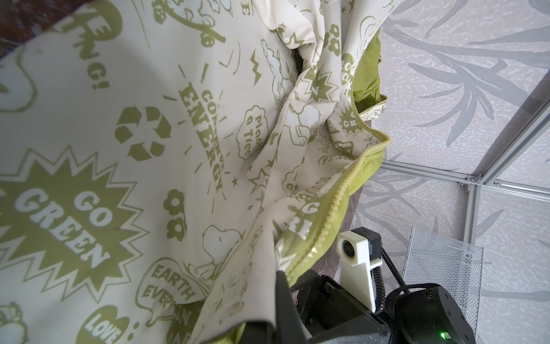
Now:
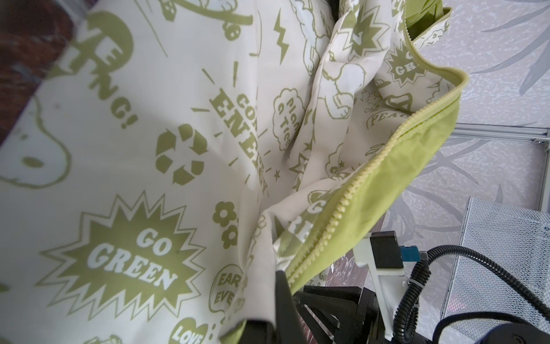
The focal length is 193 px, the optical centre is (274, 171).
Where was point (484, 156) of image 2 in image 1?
[425, 192]
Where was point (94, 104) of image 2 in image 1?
moved
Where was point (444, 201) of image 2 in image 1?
[395, 229]
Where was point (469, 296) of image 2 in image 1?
hidden
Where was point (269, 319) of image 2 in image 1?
on the gripper
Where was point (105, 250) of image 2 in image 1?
moved
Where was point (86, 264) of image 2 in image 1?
moved
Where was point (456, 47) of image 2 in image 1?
[401, 105]
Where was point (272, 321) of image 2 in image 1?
on the gripper
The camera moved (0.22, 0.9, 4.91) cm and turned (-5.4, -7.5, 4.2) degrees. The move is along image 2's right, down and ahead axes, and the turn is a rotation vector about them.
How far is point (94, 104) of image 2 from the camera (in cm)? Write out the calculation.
Same point in image 1: it moved, so can't triangulate
Depth by eye: about 7.5 cm
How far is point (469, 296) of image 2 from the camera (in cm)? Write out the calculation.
Same point in image 1: hidden, so can't triangulate
Depth by eye: about 56.5 cm
